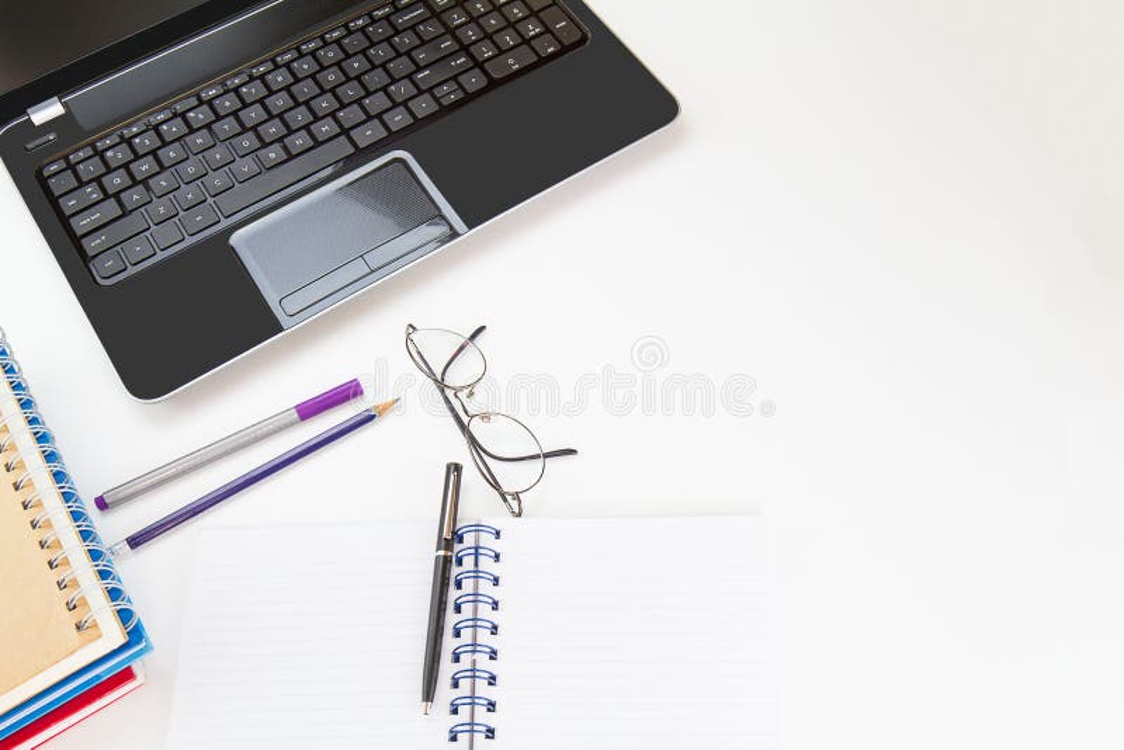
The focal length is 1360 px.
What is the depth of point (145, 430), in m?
0.818
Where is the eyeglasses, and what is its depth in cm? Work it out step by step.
Location: (478, 424)
Edges: (412, 325), (530, 489)
Size in the image = sqrt((530 - 412)^2 + (489 - 325)^2) = 202 px
Actual size: about 12.2 cm
Distance = focal length * actual size / size in the image = 1360 * 12.2 / 202 = 82.1 cm
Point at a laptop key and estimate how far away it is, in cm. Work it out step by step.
Location: (283, 176)
Edges: (218, 208), (350, 143)
Size in the image = sqrt((350 - 218)^2 + (208 - 143)^2) = 147 px
Actual size: about 9.4 cm
Distance = focal length * actual size / size in the image = 1360 * 9.4 / 147 = 87.0 cm
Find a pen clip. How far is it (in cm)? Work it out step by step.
Location: (451, 500)
Edges: (448, 541), (454, 464)
Size in the image = sqrt((454 - 448)^2 + (541 - 464)^2) = 77 px
Actual size: about 4.4 cm
Distance = focal length * actual size / size in the image = 1360 * 4.4 / 77 = 77.7 cm
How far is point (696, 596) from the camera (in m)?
0.753
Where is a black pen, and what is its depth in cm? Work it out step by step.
Location: (441, 584)
Edges: (425, 711), (455, 464)
Size in the image = sqrt((455 - 425)^2 + (711 - 464)^2) = 249 px
Actual size: about 13.7 cm
Distance = focal length * actual size / size in the image = 1360 * 13.7 / 249 = 74.8 cm
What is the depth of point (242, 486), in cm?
79.4
